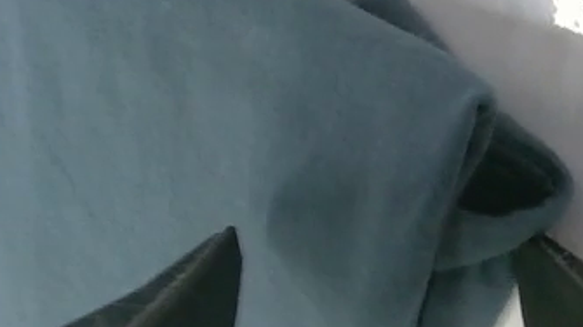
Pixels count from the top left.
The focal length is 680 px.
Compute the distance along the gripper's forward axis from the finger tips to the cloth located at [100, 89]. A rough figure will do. ~5 cm
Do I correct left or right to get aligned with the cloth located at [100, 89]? left
